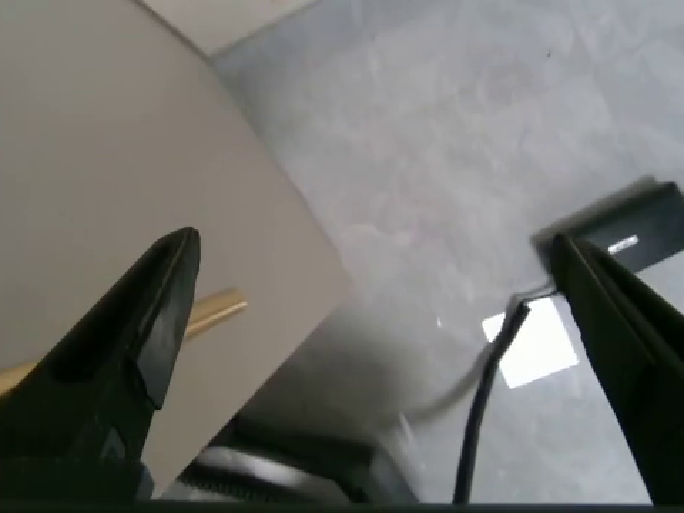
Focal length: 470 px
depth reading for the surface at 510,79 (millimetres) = 712
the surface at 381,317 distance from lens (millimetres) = 764
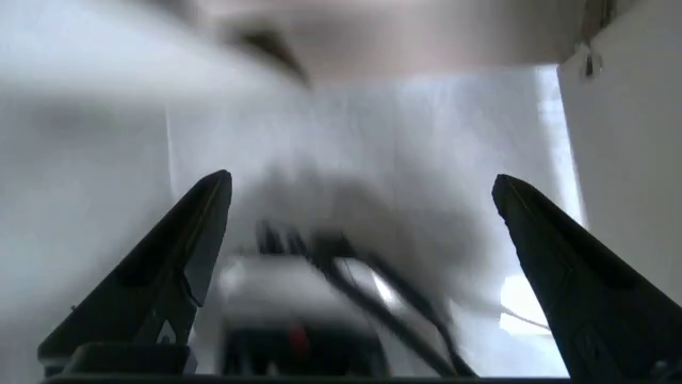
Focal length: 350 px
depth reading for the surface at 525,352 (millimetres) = 672
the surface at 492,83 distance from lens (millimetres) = 641
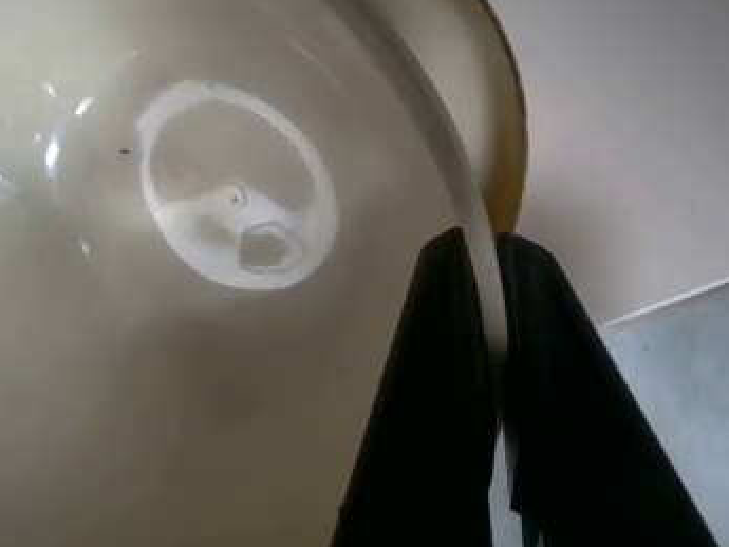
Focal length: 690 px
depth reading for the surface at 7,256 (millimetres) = 177
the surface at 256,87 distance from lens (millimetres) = 163
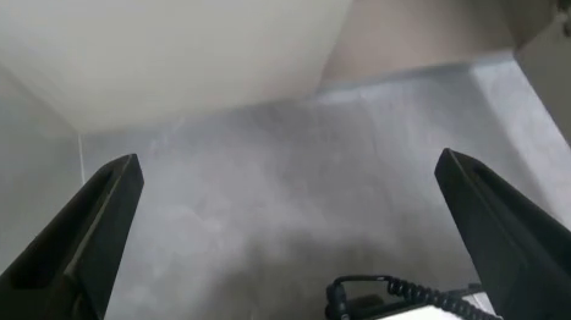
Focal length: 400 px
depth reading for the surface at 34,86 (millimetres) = 471
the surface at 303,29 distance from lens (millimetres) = 494
